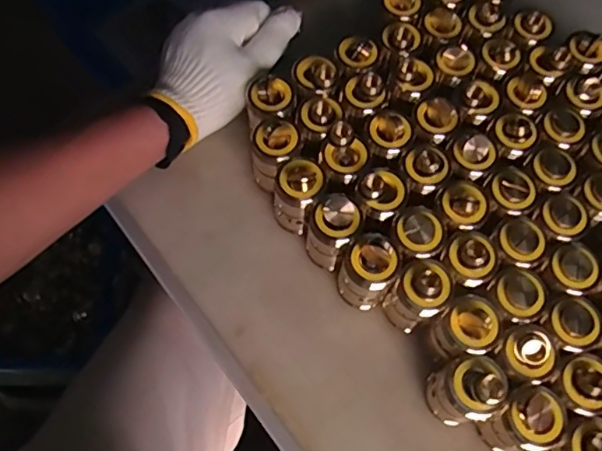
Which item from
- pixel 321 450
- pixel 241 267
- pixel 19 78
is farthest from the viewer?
pixel 19 78

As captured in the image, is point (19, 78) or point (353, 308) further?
point (19, 78)

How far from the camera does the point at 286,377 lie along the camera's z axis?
406mm

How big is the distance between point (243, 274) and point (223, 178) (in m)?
0.084

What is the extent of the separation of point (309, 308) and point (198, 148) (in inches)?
6.38

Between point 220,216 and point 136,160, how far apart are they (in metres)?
0.085

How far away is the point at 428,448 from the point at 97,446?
11.48 inches

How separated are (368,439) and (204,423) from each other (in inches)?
8.99

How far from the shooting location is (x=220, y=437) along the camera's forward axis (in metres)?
0.571

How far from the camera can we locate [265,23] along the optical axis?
1.492 feet

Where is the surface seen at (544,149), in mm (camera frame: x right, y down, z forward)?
(184, -57, 414)

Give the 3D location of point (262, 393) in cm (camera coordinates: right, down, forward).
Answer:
(-2.8, 12.4, 40.4)

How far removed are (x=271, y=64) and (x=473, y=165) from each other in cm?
18.2

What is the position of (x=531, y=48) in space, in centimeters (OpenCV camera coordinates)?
(19.4, -14.9, 46.1)

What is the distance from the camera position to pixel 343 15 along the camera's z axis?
52.8cm

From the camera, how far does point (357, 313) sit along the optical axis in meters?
0.423

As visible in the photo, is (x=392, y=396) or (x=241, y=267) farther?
(x=241, y=267)

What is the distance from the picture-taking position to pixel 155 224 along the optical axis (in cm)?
43.8

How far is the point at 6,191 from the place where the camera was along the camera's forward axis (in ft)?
1.087

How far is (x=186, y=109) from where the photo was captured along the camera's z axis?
1.395 ft

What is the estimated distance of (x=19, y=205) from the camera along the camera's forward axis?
1.106 feet

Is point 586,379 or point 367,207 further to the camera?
point 367,207

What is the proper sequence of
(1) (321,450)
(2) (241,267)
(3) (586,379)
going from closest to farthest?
(3) (586,379) < (1) (321,450) < (2) (241,267)
